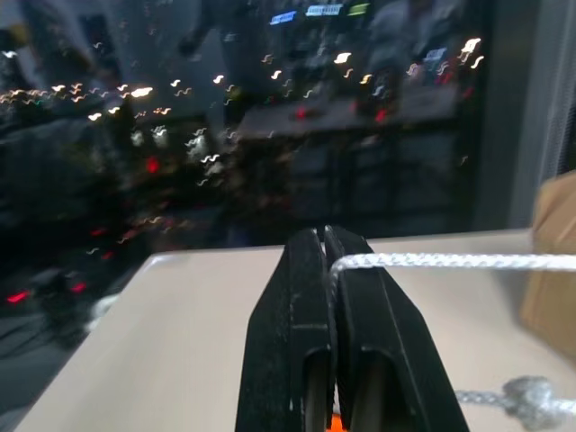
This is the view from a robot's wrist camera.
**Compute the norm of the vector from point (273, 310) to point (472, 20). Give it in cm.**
114.9 centimeters

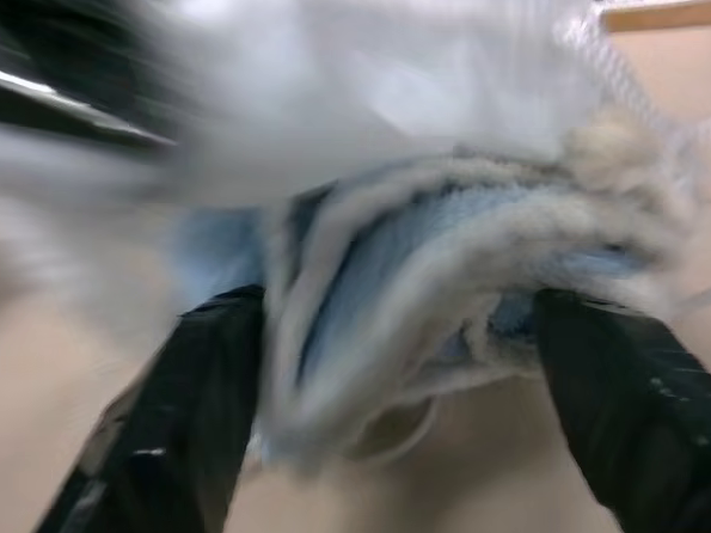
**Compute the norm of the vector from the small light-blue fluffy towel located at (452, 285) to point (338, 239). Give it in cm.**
2.1 centimeters

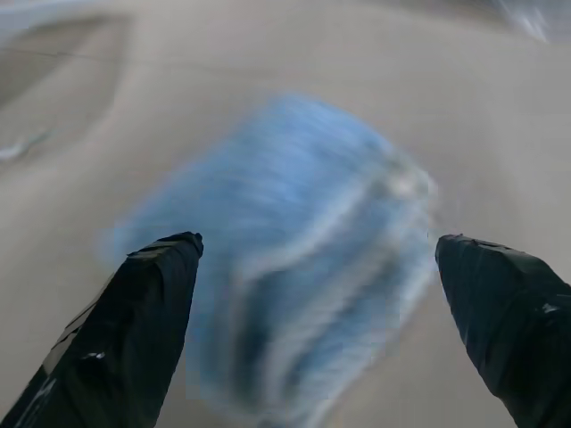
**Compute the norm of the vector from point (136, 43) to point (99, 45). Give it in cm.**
3.3 centimeters

